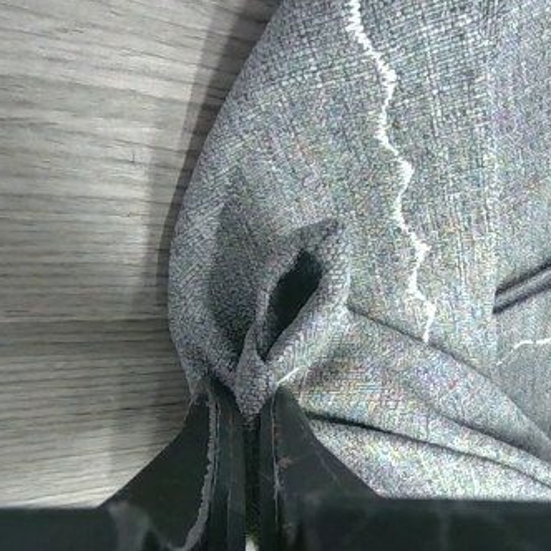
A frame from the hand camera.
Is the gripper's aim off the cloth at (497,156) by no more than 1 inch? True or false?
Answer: false
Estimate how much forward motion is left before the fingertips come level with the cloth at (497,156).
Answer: 69 millimetres
